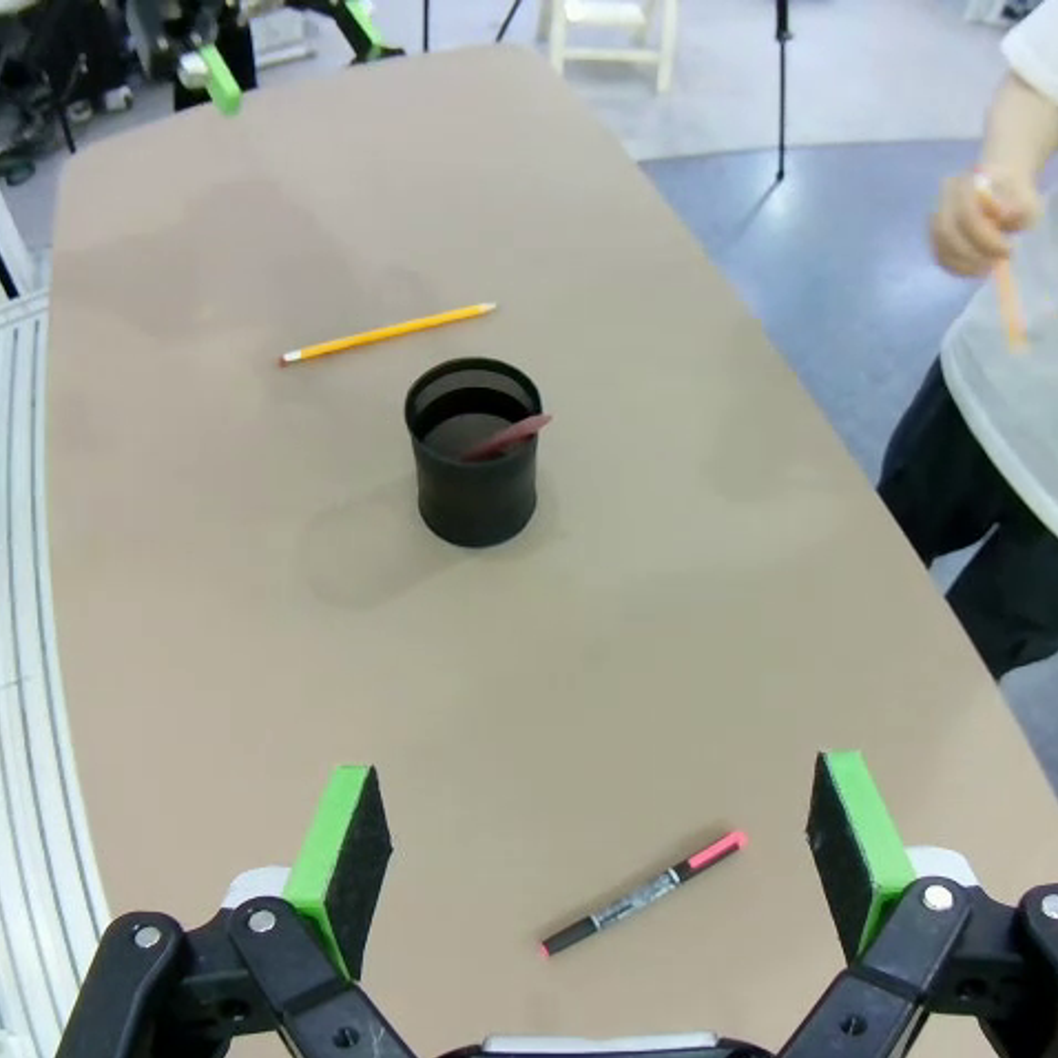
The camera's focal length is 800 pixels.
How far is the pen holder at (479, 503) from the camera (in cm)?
52.0
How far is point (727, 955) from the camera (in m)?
0.426
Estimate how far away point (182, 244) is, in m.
0.659
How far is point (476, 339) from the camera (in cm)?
62.6
